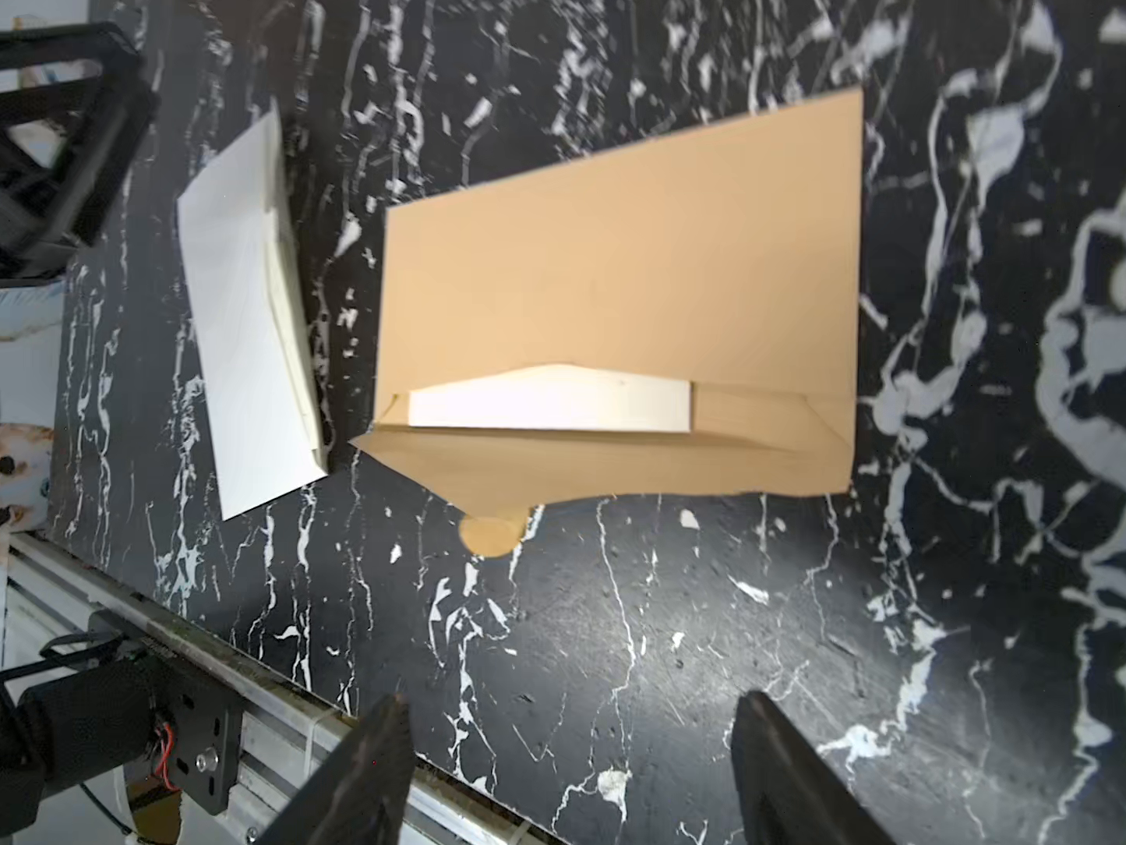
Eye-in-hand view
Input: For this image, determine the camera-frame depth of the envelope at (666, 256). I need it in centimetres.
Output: 20.2 cm.
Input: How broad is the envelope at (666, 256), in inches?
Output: 5.2 in.
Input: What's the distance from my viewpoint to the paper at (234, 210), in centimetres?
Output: 33.4 cm.
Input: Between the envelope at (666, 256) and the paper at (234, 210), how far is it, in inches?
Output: 11.5 in.
